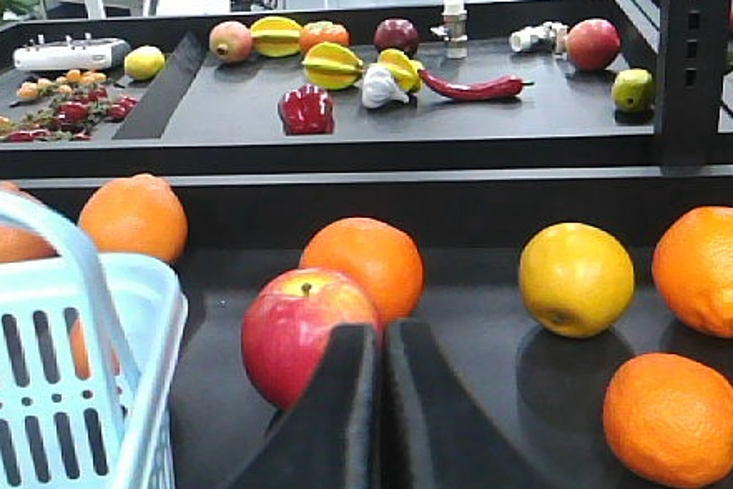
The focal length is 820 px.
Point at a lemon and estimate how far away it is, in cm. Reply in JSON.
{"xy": [574, 270], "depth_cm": 59.9}
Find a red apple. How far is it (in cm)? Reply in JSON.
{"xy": [295, 311], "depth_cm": 53.8}
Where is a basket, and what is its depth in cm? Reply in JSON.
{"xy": [9, 476], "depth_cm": 48.2}
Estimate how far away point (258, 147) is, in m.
0.89
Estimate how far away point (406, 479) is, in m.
0.09
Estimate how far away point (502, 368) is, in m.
0.61
